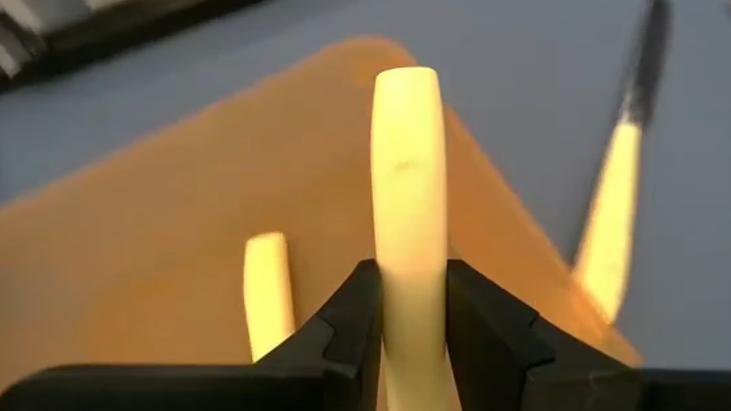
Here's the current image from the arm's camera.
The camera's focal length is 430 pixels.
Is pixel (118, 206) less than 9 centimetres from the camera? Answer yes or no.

No

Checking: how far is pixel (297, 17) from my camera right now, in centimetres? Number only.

25.8

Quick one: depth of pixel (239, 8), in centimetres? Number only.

26.0

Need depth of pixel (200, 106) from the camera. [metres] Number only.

0.238

